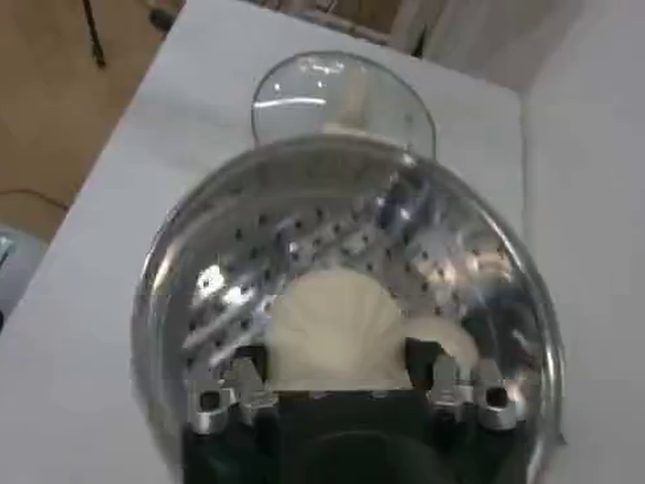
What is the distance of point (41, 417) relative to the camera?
41.1cm

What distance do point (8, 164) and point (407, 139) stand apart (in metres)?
1.262

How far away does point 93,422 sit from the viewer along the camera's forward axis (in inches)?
16.40

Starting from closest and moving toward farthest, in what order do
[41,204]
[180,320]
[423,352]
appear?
[423,352]
[180,320]
[41,204]

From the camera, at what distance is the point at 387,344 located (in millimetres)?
199

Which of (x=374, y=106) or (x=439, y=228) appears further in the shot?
(x=374, y=106)

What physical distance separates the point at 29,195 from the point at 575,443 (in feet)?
4.715

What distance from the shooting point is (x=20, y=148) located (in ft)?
4.348

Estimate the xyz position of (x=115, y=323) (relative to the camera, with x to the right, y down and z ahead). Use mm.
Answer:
(-226, 89, 465)

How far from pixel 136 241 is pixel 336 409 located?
450mm

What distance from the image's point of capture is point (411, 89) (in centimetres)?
72.2

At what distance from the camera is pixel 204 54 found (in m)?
0.675

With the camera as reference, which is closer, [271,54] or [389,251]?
[389,251]

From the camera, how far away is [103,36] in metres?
1.588

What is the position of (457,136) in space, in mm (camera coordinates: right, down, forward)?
(215, -166, 688)

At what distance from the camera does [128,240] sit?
1.679 feet

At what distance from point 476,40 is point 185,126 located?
827 millimetres
